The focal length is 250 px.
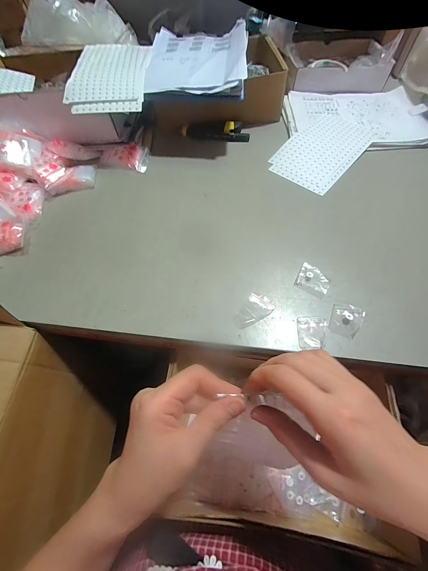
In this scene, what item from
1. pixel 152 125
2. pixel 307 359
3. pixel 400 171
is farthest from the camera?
pixel 152 125

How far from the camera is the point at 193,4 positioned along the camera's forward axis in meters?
0.571

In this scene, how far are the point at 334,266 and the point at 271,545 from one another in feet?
1.293

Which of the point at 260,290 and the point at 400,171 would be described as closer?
the point at 260,290

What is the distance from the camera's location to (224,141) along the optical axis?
549 mm

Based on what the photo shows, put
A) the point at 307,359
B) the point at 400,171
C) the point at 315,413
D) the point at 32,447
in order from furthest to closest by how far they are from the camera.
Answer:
1. the point at 400,171
2. the point at 32,447
3. the point at 307,359
4. the point at 315,413

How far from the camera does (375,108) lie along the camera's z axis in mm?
589

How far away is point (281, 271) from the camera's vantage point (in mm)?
378

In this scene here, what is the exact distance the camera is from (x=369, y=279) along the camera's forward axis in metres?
0.365

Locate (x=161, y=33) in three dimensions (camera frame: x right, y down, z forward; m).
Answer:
(-0.123, -0.589, 0.574)

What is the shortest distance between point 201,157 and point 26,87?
417 mm

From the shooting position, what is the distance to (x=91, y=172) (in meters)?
0.494

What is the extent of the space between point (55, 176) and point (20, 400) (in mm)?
387

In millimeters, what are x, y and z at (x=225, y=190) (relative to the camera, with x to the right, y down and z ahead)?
(22, -184, 475)

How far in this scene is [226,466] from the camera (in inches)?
13.94

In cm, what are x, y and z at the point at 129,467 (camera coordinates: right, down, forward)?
(-6.8, 14.7, 19.9)

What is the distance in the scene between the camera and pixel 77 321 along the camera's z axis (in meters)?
0.346

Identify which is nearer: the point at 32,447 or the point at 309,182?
the point at 32,447

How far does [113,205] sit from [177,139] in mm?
237

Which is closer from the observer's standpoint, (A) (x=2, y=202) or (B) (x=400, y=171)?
(A) (x=2, y=202)

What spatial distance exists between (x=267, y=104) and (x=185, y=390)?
61.8cm

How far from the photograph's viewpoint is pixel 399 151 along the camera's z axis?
1.677 feet

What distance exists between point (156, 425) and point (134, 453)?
1.15 inches
